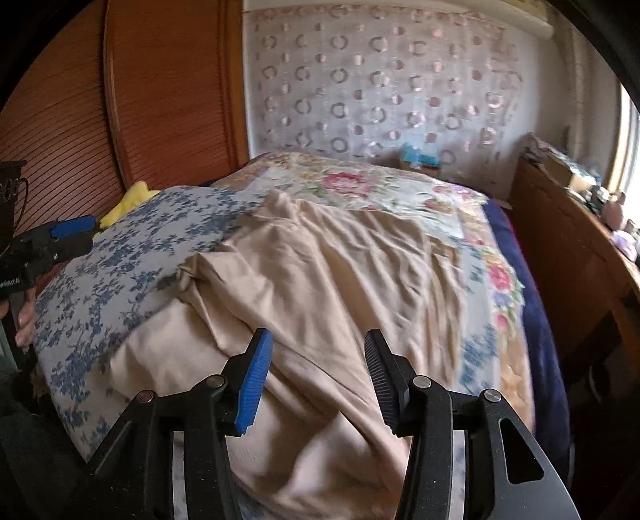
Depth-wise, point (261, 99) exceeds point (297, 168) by 1.6 feet.
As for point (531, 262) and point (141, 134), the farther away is point (531, 262).
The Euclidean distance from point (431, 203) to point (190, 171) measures 3.9 feet.
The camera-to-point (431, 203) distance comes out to 3.7 feet.
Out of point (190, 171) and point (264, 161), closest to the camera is point (190, 171).
